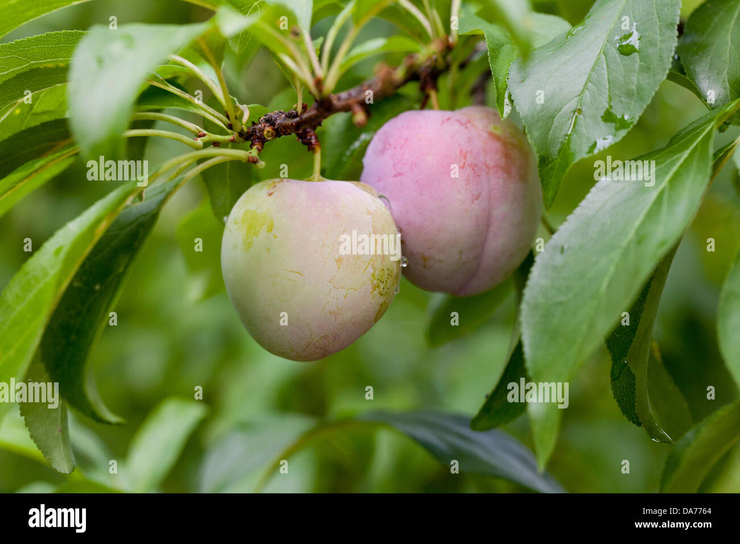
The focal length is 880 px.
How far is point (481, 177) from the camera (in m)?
0.23
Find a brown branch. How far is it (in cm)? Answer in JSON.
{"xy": [350, 99], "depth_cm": 19.9}
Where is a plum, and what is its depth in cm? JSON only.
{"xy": [456, 194], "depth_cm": 22.7}
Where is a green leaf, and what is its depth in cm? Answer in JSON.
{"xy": [97, 302], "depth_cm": 22.4}
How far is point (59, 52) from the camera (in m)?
0.21
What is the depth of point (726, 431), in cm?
20.8
